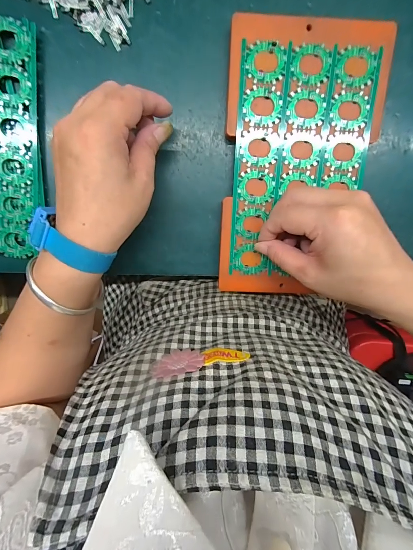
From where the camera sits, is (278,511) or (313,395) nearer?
(278,511)

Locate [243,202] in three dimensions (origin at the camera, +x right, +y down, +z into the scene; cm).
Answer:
(3.6, -6.9, 25.3)

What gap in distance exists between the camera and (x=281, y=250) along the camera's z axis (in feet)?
0.749

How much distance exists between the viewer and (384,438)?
15.6 cm

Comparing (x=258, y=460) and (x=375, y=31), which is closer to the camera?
(x=258, y=460)

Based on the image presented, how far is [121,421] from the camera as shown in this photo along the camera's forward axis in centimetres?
15.9

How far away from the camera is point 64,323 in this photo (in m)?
0.221

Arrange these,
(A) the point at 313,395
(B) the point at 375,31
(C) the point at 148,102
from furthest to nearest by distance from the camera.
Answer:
(B) the point at 375,31, (C) the point at 148,102, (A) the point at 313,395

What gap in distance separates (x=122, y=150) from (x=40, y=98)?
144 millimetres

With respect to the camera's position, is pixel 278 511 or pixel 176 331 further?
pixel 176 331

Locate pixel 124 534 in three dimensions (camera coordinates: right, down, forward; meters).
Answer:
(-0.033, 0.105, 0.108)

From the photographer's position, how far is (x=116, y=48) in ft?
0.773

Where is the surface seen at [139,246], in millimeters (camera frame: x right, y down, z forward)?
(-70, -30, 278)

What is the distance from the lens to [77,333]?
24.2 centimetres

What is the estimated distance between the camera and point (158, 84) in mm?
243

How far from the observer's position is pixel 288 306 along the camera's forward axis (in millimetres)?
321

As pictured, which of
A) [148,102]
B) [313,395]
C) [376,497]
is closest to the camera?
[376,497]

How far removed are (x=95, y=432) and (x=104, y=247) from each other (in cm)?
11.9

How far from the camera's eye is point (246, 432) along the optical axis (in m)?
0.136

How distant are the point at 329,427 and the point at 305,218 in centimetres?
13.4

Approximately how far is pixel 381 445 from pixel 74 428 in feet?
0.600

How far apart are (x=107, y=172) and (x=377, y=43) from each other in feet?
0.828

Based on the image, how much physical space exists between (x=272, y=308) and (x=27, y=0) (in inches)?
14.42
